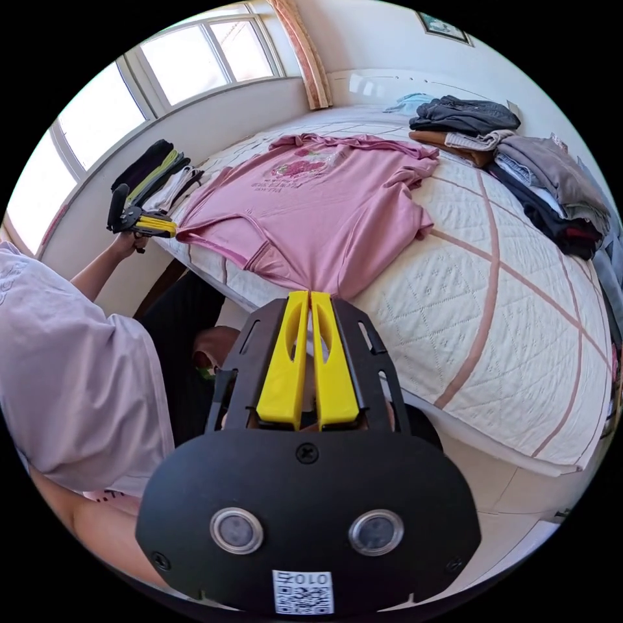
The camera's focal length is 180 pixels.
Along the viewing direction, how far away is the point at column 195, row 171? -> approximately 47.3 centimeters
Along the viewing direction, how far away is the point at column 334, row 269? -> approximately 20.0 centimeters
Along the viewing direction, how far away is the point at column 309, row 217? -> approximately 24.7 centimeters
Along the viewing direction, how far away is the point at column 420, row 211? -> approximately 17.6 centimeters
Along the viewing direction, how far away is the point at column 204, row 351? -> approximately 46.4 centimeters
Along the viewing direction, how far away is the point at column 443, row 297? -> approximately 15.8 centimeters
